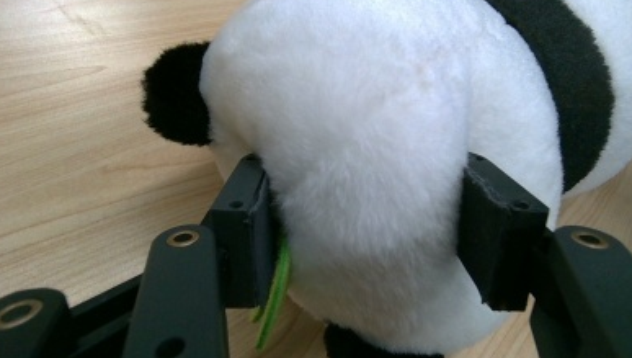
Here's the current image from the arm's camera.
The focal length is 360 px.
Measured from the camera, point (x=102, y=259) is 5.2 inches away.
Measured from the camera, point (x=521, y=349) is 6.7 inches away.
Measured from the camera, point (x=342, y=308) is 4.2 inches away.
